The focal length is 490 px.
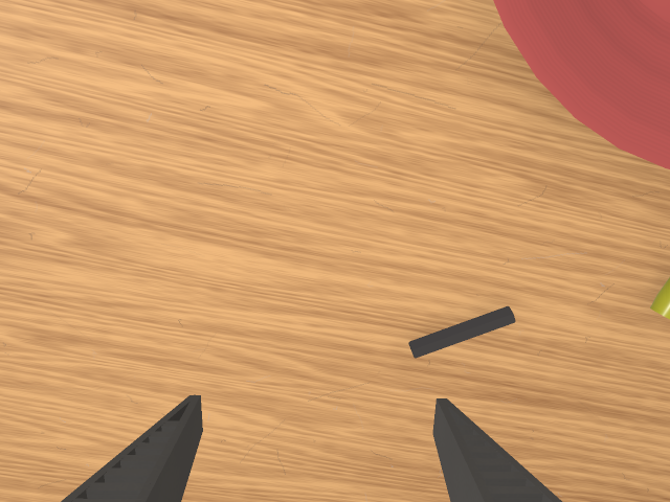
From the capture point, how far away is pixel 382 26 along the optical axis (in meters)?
0.166

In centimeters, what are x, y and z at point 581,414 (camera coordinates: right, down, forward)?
(10.7, 7.1, 21.4)

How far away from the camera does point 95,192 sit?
0.177m

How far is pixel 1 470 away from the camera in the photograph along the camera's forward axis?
0.208 meters

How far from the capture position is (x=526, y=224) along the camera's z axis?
0.188 m

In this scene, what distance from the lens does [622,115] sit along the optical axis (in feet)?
0.523

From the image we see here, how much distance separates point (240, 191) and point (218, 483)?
129mm

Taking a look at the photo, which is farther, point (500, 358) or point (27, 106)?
point (500, 358)

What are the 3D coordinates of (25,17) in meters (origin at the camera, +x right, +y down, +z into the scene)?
(-0.101, -0.076, 0.160)

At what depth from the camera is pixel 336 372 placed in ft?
0.664

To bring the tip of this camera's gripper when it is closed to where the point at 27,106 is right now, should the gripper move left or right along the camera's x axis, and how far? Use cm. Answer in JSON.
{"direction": "left", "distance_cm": 9.9}

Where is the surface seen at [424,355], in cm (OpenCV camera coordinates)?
(3.5, 4.1, 19.4)

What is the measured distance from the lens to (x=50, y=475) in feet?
0.690

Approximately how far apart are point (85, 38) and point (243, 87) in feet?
0.175

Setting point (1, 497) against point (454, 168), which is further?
point (1, 497)

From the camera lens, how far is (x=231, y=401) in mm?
204

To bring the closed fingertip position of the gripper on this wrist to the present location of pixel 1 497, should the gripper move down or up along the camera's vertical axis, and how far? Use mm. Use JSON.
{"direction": "down", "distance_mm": 51}

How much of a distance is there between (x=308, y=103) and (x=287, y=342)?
3.64 inches

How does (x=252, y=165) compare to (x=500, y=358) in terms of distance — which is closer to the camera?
(x=252, y=165)

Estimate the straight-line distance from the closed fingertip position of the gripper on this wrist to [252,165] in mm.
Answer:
90

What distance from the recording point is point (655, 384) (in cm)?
21.1

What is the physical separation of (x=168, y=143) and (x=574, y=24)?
140 mm

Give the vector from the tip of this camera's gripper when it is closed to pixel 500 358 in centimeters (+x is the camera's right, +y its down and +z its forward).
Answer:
(7.4, -1.0, 3.9)

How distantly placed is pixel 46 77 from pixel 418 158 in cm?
13.0

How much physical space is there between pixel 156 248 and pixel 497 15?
0.146 meters
